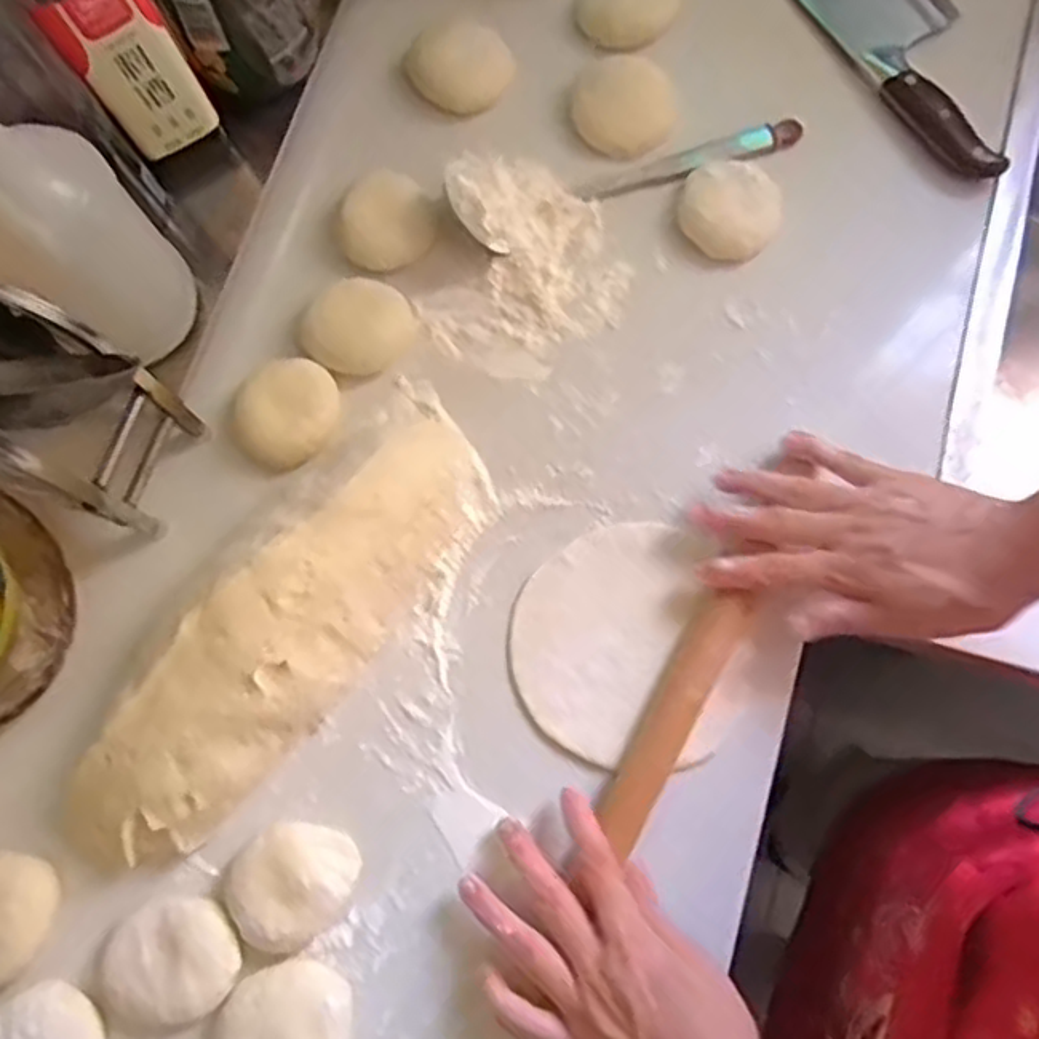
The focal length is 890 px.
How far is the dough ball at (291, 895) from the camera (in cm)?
51.0
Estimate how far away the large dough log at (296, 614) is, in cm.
52.1
